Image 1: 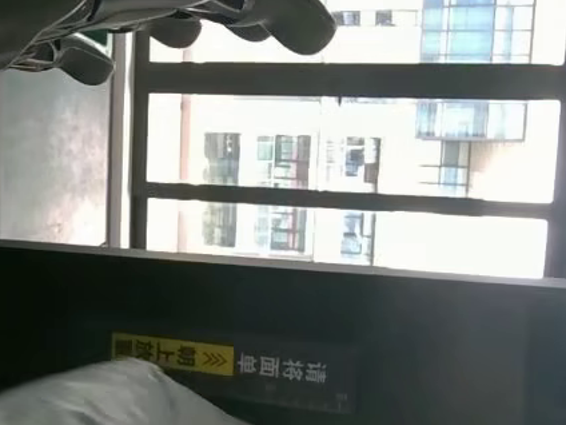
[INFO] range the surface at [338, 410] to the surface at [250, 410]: 0.06 meters
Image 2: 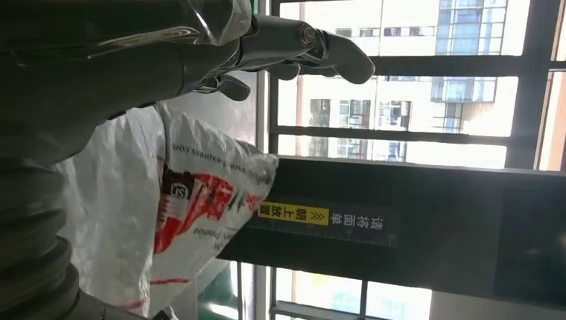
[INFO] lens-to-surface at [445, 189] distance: 0.35 meters
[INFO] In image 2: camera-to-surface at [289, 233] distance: 0.40 meters
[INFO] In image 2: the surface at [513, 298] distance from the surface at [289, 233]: 0.26 meters
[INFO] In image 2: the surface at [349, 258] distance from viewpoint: 0.39 meters
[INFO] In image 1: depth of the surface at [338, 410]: 0.41 meters
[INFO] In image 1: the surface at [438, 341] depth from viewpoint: 0.40 meters
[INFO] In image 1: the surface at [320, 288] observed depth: 0.40 meters
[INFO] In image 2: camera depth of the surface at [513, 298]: 0.35 meters
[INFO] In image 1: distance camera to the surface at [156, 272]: 0.40 meters
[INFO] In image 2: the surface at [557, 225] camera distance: 0.33 meters
